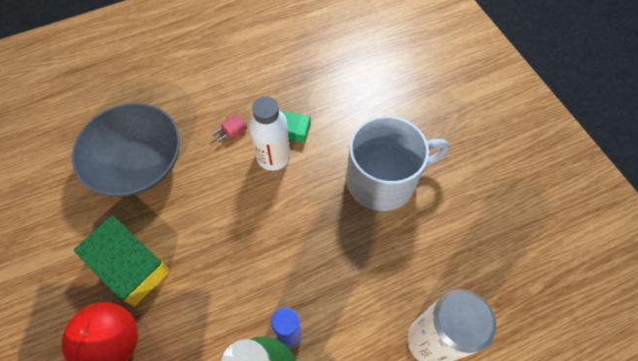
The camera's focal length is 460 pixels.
- If you measured from the camera, how much farther would the mug @ (388, 160) be than the cylinder @ (287, 327)? Use millimetres.
- 170 mm
- Camera-to-surface at (84, 248) range? Use millimetres.
- 515 mm
- What depth would a depth sensor at the camera report for the bowl @ (126, 150)? Use millimetres.
- 616 mm
